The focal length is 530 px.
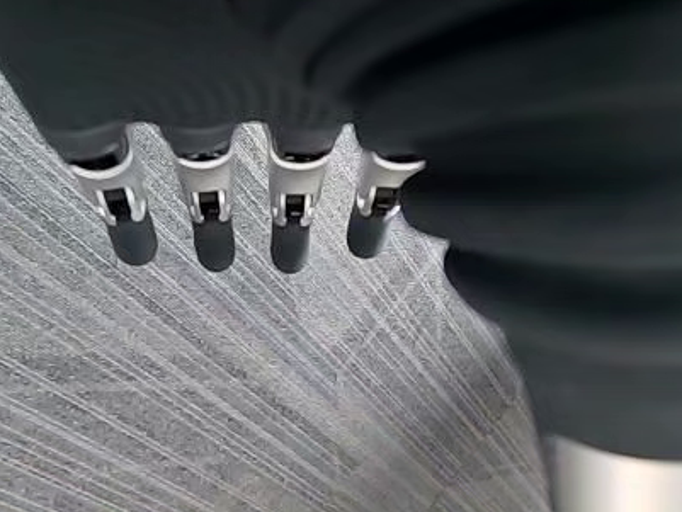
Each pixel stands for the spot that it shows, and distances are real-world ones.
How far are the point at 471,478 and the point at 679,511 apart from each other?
1.239 m

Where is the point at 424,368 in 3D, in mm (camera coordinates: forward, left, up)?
(983, -155, -211)

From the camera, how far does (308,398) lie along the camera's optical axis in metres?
0.840

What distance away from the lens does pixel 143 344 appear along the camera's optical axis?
2.167ft

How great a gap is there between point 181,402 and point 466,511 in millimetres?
828

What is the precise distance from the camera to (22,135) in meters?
0.535

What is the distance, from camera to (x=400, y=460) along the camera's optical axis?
1.022 metres

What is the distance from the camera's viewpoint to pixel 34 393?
60.3 cm

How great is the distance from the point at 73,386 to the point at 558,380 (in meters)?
0.683

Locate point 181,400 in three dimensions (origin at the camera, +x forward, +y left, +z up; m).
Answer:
(0.712, 0.226, -0.204)

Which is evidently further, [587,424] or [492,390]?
[492,390]

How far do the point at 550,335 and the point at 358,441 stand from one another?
3.054ft

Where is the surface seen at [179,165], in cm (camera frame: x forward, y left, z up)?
(14.8, 4.5, 2.5)

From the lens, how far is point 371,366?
90.3 centimetres

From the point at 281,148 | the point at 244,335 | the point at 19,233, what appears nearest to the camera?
the point at 281,148

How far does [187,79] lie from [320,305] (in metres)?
0.730

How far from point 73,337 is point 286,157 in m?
0.581

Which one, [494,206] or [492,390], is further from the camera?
[492,390]

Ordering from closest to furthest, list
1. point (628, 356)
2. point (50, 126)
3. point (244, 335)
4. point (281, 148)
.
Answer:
point (628, 356), point (50, 126), point (281, 148), point (244, 335)

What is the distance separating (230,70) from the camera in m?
0.074

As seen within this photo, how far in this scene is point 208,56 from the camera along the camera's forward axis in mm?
72

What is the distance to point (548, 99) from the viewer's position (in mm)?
56

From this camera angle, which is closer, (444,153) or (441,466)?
(444,153)
